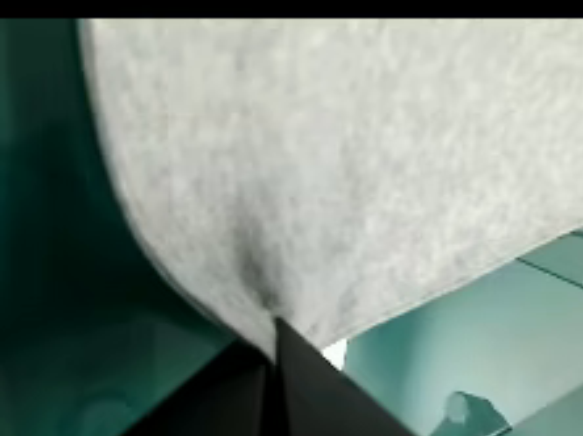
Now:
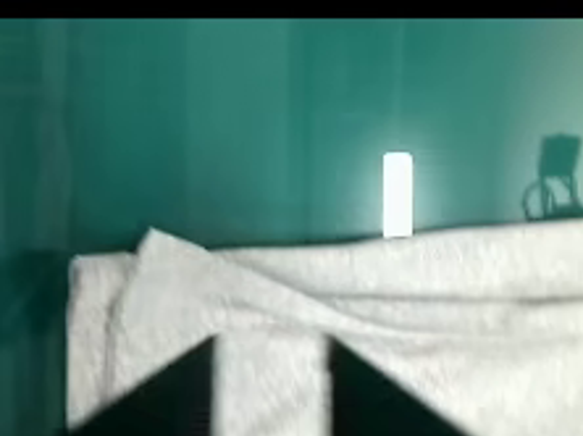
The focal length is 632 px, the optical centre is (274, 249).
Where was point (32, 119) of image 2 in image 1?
out of view
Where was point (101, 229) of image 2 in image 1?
out of view
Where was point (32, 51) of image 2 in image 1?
out of view
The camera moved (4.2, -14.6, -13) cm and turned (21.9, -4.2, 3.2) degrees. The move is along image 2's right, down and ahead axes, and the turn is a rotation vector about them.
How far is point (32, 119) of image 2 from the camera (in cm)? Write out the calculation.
Match in image 1: out of view, so can't triangulate
Depth ≈ 26.6 cm
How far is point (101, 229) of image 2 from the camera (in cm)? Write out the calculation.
Match in image 1: out of view, so can't triangulate
Depth ≈ 28.2 cm
